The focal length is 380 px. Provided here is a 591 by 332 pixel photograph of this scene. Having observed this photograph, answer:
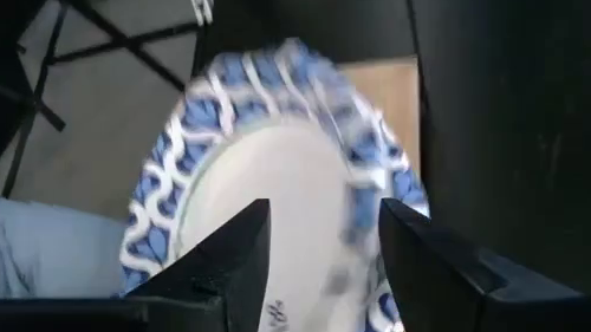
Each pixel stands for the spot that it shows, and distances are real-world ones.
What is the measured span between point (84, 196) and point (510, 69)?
163.1 cm

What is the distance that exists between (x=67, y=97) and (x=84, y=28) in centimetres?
40.5

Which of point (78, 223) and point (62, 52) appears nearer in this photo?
point (78, 223)

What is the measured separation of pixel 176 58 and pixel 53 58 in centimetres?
85.4

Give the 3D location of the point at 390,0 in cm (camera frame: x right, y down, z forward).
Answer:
(8.5, -14.8, 33.8)

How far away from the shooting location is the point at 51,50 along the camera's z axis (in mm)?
2009

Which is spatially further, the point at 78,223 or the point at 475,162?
the point at 78,223

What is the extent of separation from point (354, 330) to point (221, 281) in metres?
0.123

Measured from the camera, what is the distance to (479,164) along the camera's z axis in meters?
0.268

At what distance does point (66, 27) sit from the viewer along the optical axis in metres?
2.019

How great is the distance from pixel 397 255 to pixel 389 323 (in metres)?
0.090

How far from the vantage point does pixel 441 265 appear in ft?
0.234

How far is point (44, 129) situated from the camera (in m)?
1.809

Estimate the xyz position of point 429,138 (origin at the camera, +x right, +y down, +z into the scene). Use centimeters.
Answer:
(10.1, -2.0, 28.7)

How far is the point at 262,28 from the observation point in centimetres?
38.7

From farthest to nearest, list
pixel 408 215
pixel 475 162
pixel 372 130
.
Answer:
pixel 475 162 → pixel 372 130 → pixel 408 215

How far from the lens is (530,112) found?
265 mm

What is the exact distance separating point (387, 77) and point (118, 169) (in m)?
1.471

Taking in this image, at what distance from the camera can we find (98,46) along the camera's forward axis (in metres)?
1.846

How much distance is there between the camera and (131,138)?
1.552 m

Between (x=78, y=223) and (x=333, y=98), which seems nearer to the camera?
(x=333, y=98)

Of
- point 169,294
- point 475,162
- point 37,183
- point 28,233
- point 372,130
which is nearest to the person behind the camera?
point 169,294

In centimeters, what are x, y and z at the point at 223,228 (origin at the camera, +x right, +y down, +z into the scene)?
(-1.6, 1.4, 8.6)
